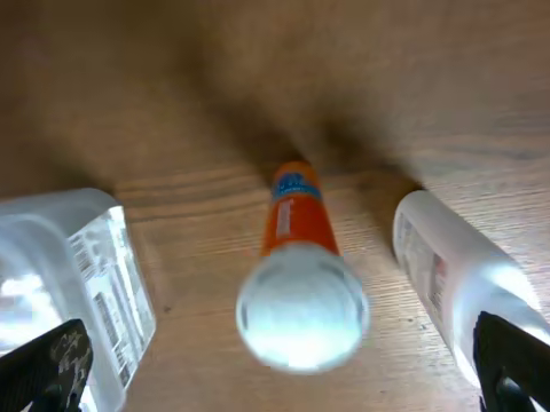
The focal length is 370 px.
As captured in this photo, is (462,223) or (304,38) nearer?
(462,223)

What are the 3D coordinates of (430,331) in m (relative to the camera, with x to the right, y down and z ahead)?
(0.107, 0.086, 0.257)

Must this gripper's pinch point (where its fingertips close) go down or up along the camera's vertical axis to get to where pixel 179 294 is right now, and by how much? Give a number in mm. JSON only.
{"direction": "down", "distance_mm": 27}

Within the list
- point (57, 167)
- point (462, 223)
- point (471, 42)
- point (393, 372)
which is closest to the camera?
point (462, 223)

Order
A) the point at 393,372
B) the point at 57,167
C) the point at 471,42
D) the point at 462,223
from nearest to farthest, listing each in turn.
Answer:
the point at 462,223 → the point at 471,42 → the point at 57,167 → the point at 393,372

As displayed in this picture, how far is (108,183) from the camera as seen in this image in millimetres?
233

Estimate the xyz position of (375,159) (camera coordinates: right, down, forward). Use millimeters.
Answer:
(60, -28, 222)

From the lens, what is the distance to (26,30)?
0.207 m

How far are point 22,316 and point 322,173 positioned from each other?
24.0 cm

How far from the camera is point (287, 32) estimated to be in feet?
0.667

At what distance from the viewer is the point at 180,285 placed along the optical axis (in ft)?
0.830

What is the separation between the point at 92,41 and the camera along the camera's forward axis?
20.8cm

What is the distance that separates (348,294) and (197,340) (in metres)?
0.191

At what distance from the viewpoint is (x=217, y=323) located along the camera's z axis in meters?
0.261

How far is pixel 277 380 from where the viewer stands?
274 mm

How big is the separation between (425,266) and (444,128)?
0.290 feet

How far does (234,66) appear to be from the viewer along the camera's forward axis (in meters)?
0.209

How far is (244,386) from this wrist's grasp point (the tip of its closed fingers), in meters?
0.210

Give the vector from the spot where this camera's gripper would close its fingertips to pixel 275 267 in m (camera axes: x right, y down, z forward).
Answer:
(0.002, -0.016, 0.015)

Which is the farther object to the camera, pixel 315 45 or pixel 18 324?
pixel 18 324

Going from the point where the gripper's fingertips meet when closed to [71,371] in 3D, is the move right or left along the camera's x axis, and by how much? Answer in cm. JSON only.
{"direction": "left", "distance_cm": 4.3}

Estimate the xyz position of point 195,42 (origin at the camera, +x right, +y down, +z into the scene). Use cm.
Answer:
(-4.5, -9.1, 20.6)

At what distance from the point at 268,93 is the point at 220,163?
0.050 m

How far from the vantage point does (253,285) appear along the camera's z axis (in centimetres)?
11.0

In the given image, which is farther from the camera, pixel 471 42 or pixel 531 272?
pixel 531 272

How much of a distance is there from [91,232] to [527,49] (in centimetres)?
25.3

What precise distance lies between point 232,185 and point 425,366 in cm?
18.8
